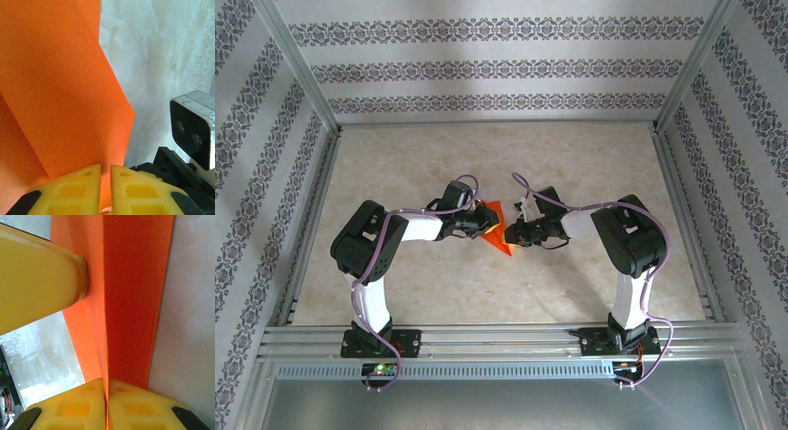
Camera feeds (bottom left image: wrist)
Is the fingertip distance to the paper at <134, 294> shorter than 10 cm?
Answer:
Yes
